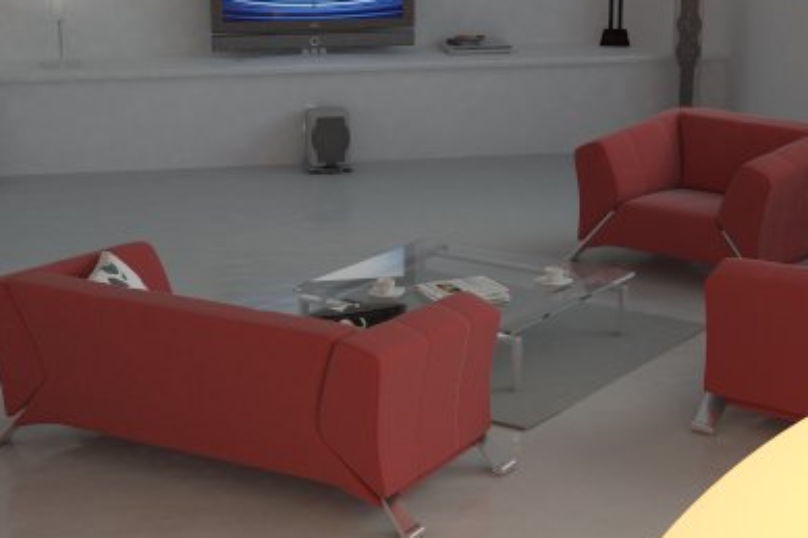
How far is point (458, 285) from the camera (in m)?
8.169
